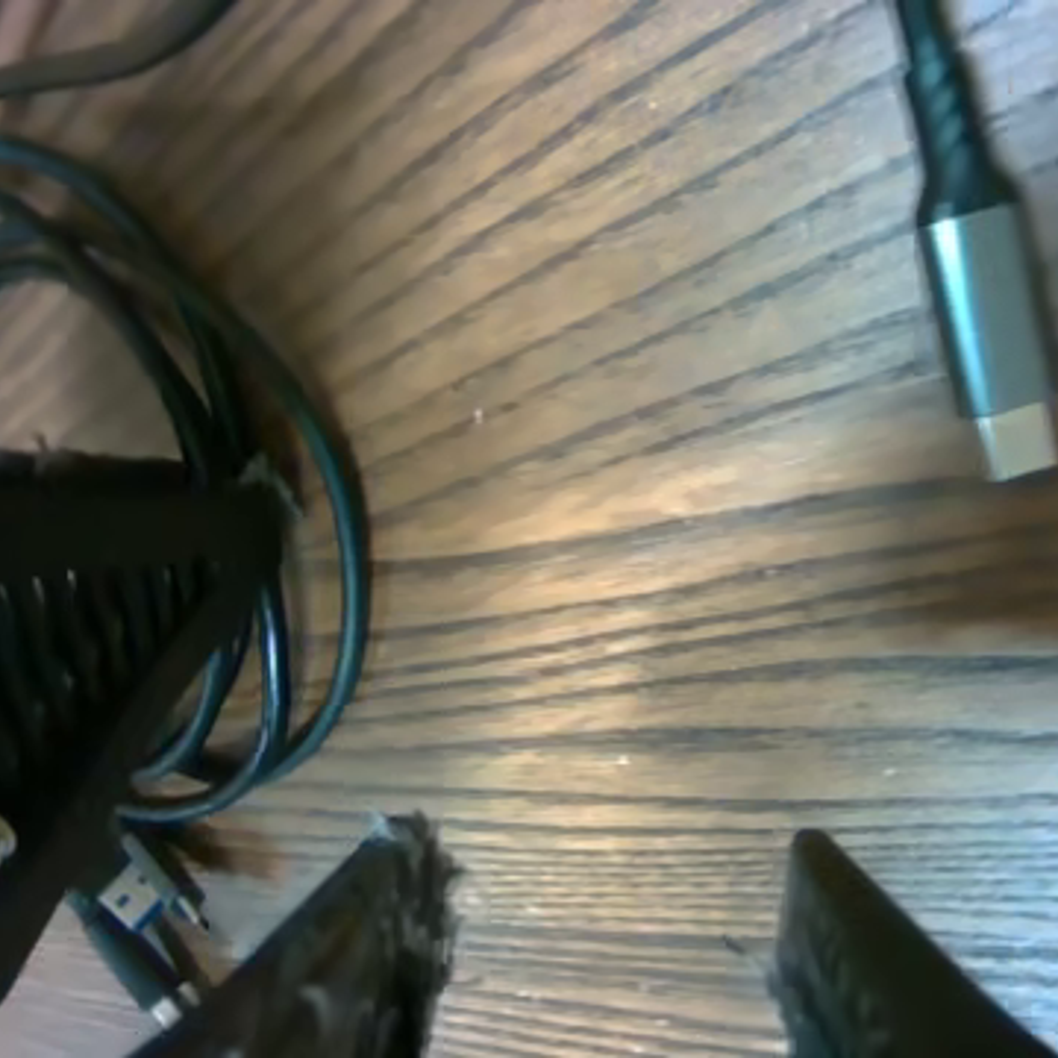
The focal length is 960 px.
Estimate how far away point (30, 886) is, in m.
0.118
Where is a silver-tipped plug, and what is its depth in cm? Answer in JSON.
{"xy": [985, 336], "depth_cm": 10.4}
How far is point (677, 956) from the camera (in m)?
0.150
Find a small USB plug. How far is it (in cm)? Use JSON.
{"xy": [136, 886], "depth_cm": 20.8}
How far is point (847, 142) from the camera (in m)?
0.106
